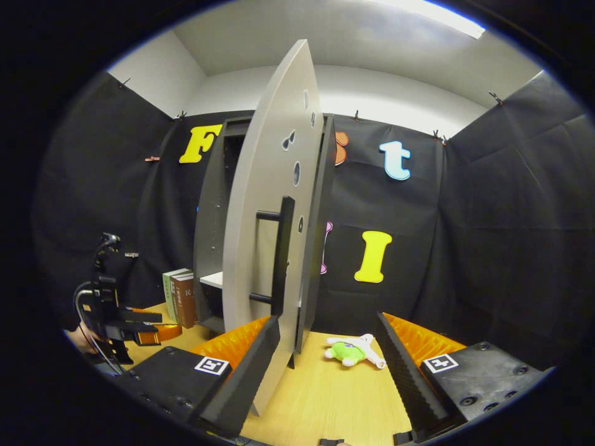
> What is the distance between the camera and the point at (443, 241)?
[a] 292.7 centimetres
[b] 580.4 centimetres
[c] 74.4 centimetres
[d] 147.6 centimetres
c
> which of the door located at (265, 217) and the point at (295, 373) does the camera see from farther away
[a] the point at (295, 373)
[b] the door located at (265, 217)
a
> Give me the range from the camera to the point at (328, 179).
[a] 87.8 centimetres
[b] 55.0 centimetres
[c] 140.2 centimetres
b
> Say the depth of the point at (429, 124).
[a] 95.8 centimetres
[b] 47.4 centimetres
a
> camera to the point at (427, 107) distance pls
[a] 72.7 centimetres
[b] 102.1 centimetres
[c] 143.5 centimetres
b
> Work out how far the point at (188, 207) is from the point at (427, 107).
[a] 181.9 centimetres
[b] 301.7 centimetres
a
